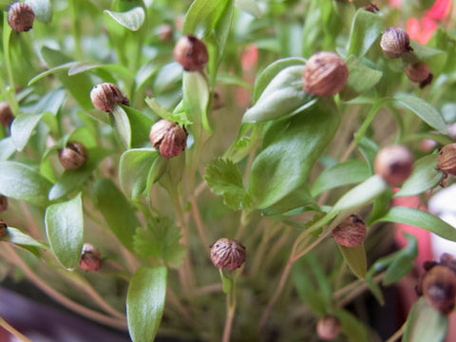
The distance of the round seed pod @ (325, 74) from the green leaf @ (291, 153) is about 0.9 cm.
The real-world width of the green leaf @ (291, 153) is close to 0.5 cm.
